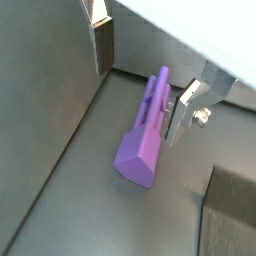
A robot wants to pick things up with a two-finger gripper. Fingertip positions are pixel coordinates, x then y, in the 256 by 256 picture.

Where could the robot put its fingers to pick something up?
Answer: [[130, 196], [152, 123]]

